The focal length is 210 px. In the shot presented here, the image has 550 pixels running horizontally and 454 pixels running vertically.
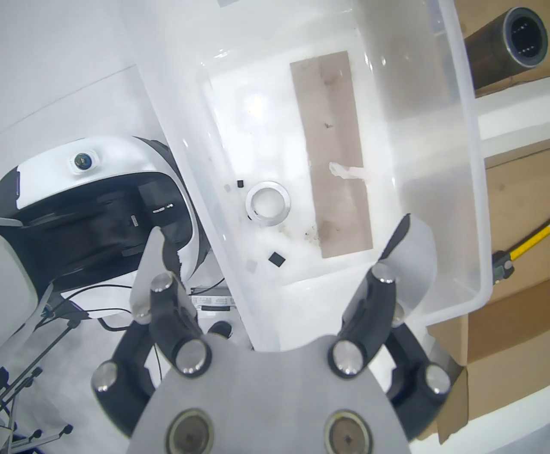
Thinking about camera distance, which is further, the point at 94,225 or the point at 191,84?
the point at 94,225

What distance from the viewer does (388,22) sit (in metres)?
0.162

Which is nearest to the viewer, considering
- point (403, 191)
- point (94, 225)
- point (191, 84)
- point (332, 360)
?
point (332, 360)

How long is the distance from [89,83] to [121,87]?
15.3 centimetres

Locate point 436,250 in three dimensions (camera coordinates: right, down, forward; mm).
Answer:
(154, 31, 190)

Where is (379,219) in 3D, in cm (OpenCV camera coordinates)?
(12.2, 0.2, 23.7)

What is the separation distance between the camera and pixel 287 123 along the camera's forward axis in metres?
0.214

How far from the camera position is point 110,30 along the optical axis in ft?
2.540

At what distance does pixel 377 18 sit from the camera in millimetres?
173

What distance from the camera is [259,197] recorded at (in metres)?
0.230

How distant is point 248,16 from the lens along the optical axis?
0.623ft

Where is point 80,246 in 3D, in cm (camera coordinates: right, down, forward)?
(-62.2, 9.3, 62.6)

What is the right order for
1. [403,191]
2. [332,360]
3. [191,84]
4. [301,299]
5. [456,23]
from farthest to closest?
[301,299]
[403,191]
[191,84]
[456,23]
[332,360]

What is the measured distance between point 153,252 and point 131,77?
3.526ft

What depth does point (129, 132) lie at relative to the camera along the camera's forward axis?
85.1 centimetres

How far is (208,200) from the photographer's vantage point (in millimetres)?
147

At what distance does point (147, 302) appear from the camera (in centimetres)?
8.1

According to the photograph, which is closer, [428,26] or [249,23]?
[428,26]

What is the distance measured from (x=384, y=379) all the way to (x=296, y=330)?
0.545 feet

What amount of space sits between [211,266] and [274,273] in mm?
855

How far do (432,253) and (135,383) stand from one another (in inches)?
4.88

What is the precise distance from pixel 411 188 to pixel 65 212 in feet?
3.001

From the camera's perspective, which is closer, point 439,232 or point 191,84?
point 439,232
